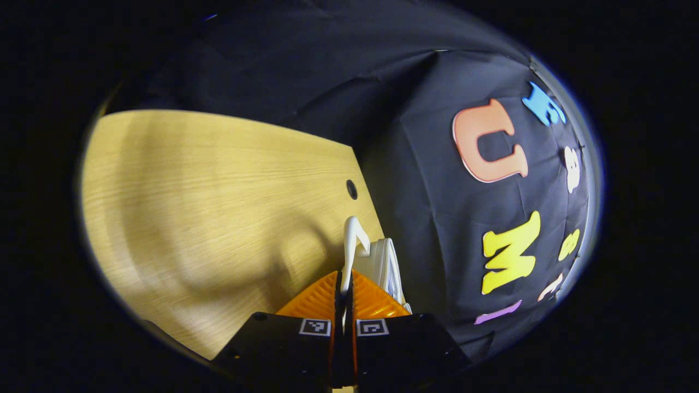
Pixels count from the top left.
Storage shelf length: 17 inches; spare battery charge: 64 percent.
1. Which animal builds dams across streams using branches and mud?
Beavers build dams across streams using branches and mud.
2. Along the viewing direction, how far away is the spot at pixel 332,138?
About 558 mm
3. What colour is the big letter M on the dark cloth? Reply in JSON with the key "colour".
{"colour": "yellow"}
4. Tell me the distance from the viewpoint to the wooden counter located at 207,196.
About 106 mm
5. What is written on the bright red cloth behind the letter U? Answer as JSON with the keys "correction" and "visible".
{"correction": "The cloth behind the letter U is black, not red.", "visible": "The letter U is on the dark cloth, with no writing plain to see on the cloth itself."}
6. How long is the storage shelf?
The storage shelf is 17 inches long.
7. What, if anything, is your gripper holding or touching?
My gripper's orange fingers are at a white, handle-like piece attached to a pale object.
